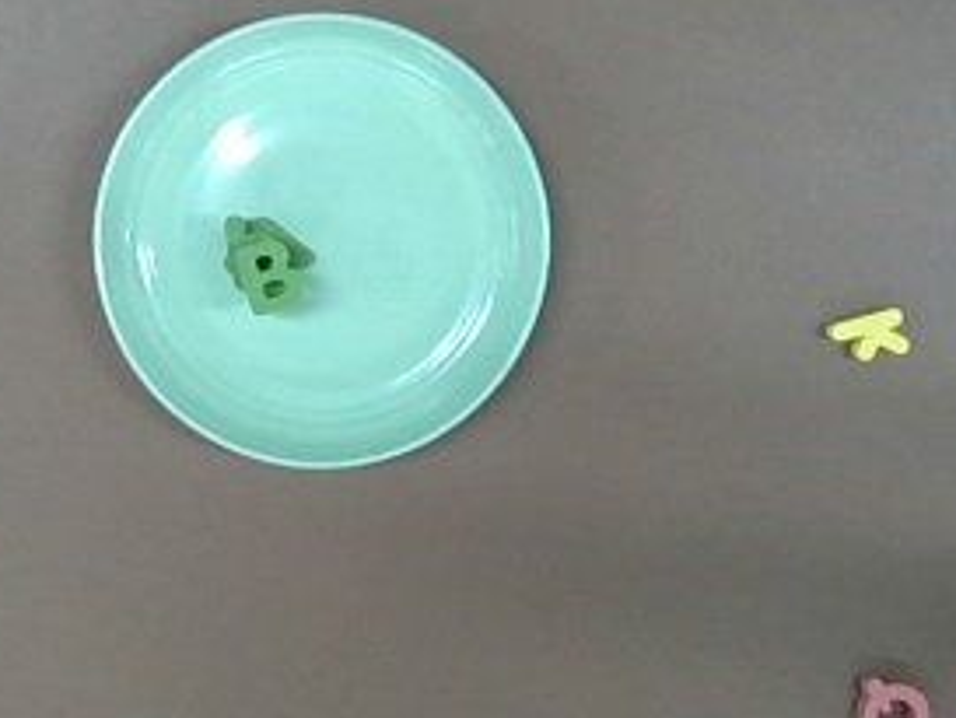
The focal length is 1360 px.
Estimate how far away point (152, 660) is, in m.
0.638
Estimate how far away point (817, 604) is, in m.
0.646
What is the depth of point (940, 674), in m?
0.652
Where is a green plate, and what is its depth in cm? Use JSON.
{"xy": [344, 131], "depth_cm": 61.3}
